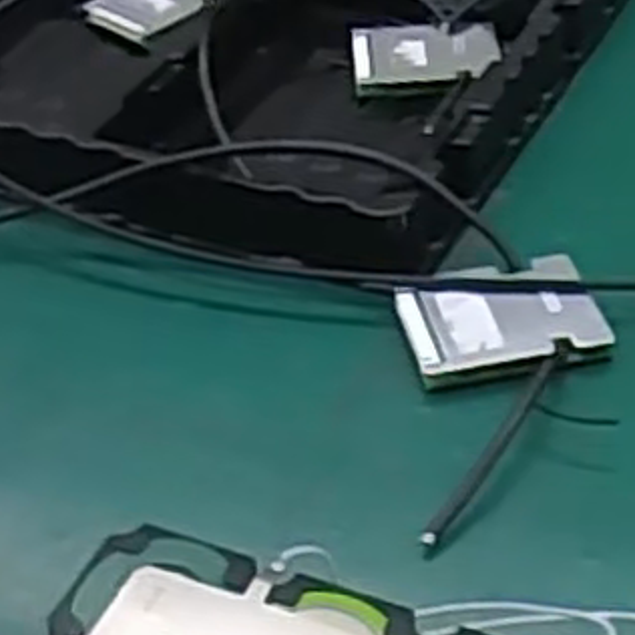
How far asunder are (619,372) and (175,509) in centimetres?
18.4

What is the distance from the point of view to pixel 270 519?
0.493 metres

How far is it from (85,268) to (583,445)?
0.807 feet

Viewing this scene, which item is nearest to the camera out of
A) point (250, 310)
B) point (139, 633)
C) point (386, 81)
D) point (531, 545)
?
point (139, 633)

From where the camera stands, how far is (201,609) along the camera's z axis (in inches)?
10.26

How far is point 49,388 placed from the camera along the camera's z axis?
559 mm

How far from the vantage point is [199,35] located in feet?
2.304

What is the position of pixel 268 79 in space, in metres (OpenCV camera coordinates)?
(-0.028, -0.134, 0.771)

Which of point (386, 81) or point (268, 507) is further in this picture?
point (386, 81)

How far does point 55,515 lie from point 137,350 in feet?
0.300

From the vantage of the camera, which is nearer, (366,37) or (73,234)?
(73,234)

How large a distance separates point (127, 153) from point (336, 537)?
8.83 inches

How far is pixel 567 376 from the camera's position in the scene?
0.543 meters

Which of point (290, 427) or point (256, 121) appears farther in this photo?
point (256, 121)

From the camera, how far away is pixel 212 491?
0.511 m

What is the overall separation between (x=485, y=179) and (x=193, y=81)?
160mm

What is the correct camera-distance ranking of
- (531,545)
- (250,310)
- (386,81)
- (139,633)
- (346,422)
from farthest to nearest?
(386,81) → (250,310) → (346,422) → (531,545) → (139,633)

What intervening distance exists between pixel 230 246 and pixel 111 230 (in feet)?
0.185

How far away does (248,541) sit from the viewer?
485 millimetres

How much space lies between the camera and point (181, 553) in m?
0.273

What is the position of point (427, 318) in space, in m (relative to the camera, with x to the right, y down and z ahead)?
(0.045, 0.000, 0.558)

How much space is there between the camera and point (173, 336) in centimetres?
58.3

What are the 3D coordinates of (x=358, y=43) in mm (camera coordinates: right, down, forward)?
(23, -150, 746)
